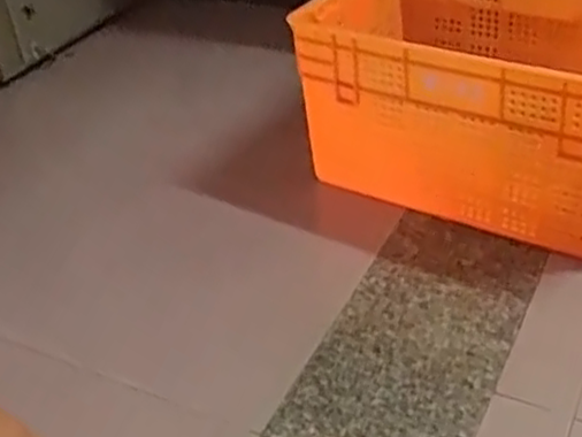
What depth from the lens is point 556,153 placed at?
45.99 inches

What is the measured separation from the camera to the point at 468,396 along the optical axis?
41.80 inches

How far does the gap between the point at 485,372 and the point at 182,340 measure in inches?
31.00

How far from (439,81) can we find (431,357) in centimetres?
40.7

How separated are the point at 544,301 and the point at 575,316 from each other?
4.9 cm

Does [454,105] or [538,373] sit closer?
[538,373]

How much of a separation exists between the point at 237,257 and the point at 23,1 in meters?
0.796

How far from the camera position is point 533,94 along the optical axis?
3.658 feet

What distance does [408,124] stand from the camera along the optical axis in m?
1.294

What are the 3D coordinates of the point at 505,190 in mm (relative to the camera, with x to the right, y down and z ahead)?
(343, -45, 1284)

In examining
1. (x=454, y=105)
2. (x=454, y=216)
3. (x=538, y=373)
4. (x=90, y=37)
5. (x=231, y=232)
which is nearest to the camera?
(x=538, y=373)

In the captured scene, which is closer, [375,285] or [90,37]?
[375,285]

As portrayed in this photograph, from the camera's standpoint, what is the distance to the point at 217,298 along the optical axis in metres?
1.669

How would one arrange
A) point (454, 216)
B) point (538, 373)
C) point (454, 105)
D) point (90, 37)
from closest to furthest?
1. point (538, 373)
2. point (454, 105)
3. point (454, 216)
4. point (90, 37)

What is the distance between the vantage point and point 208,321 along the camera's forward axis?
167.0 cm

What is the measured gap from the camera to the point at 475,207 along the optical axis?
1.336 m

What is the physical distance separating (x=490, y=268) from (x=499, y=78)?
0.310 m

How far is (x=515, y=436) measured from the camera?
3.426ft

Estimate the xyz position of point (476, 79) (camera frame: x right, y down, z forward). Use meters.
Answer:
(0.268, -0.200, 1.156)

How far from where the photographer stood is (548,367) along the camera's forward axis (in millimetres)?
1108

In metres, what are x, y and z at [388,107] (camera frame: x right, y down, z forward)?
(0.156, -0.178, 1.291)

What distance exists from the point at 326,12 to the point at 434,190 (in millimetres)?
348

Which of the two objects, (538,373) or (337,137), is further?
(337,137)
